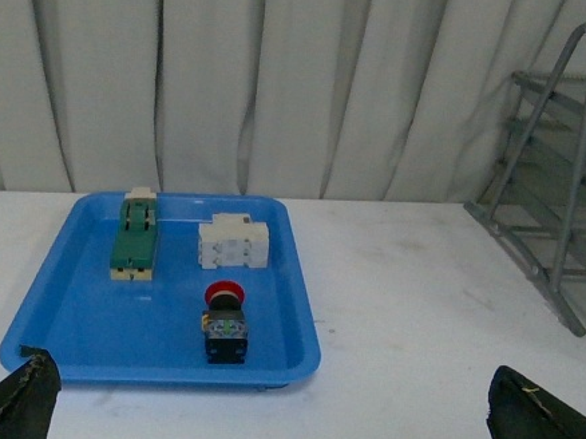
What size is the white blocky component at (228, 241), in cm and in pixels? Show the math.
Real size ≈ 7.3 cm
Edge pixels: (200, 241), (268, 241)
Size in pixels = 268 - 200 = 68 px
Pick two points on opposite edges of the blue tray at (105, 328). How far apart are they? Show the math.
Real size ≈ 25.5 cm
Edge pixels: (33, 285), (306, 293)
Size in pixels = √((306 - 33)² + (293 - 285)²) = 273 px
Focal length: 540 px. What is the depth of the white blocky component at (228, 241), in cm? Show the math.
Depth = focal length × real size / size in pixels = 540 × 7.3 / 68 = 58.0 cm
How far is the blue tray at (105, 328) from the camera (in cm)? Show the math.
Depth = focal length × real size / size in pixels = 540 × 25.5 / 273 = 50.4 cm
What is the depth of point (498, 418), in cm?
9.6
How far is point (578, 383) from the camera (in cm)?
46.1
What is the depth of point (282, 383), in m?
0.430
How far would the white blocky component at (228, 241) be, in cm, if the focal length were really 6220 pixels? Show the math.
Depth = focal length × real size / size in pixels = 6220 × 7.3 / 68 = 667.7 cm
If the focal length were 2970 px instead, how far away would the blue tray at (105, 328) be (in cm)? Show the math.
Depth = focal length × real size / size in pixels = 2970 × 25.5 / 273 = 277.4 cm
